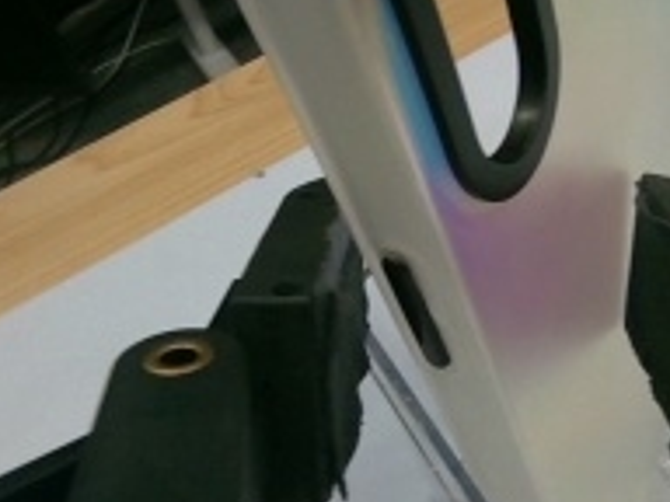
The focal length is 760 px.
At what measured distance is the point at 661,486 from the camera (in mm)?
156

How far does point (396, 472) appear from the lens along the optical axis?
0.180 m

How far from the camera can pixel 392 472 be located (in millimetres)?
181

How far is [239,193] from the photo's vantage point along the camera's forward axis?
0.269 metres

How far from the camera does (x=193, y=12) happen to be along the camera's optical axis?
1583 mm

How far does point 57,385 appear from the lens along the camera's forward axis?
0.765 ft

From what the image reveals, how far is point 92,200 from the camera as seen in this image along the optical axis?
1.056 ft

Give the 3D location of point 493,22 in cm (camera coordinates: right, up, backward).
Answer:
(7.1, 10.1, -33.0)

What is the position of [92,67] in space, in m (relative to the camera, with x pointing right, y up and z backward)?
(-0.529, 0.407, -1.792)

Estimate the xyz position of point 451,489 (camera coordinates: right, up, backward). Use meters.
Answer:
(0.027, -0.055, -0.172)

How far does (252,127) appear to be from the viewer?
1.070 feet

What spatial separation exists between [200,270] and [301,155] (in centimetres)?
5.6

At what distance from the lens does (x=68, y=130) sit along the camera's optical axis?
1695 mm
